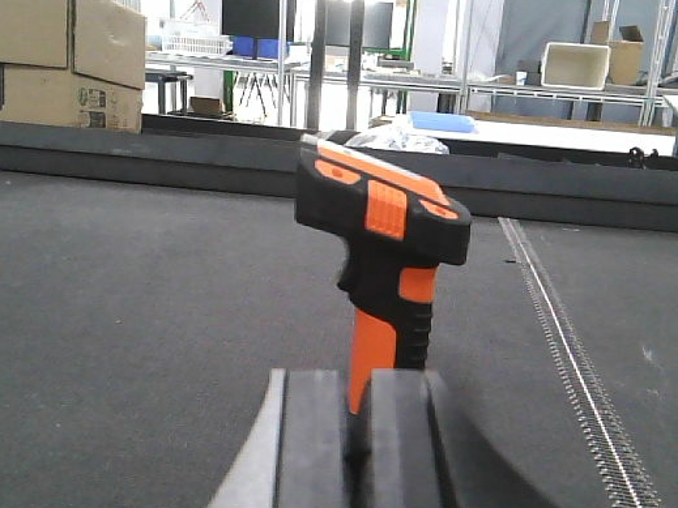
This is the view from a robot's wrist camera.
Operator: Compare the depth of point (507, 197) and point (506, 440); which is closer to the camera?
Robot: point (506, 440)
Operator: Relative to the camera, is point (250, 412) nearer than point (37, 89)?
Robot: Yes
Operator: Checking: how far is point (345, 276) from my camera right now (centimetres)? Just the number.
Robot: 36.1
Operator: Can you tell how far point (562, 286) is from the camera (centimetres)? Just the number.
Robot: 68.4
